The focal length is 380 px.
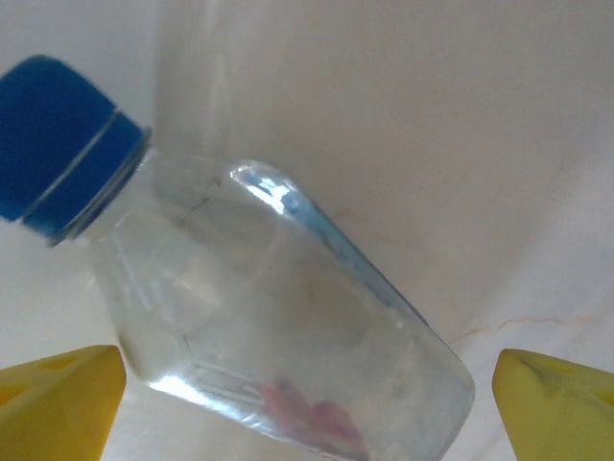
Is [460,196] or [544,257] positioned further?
[544,257]

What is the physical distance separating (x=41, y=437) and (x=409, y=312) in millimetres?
143

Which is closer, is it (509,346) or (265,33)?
(265,33)

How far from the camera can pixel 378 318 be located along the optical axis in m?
0.158

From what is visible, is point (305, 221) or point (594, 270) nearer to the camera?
point (305, 221)

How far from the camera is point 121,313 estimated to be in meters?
0.116

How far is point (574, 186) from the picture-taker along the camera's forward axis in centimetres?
18.8

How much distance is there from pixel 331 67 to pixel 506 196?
10.6 centimetres

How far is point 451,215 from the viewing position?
0.162 meters

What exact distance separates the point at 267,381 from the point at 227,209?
2.51 inches

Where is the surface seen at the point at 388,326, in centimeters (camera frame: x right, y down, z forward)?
(3.6, 4.1, 16.2)

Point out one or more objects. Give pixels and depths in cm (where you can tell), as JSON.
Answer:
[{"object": "clear bottle", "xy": [279, 318]}, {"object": "blue cap", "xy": [62, 144], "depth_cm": 7.3}]

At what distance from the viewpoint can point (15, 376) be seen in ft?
0.244

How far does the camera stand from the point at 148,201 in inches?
4.28

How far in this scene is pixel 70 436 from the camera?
75 millimetres

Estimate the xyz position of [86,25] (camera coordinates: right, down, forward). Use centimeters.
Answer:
(-5.2, -4.8, 8.8)

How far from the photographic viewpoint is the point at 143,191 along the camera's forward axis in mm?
108

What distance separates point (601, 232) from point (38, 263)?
0.270 metres
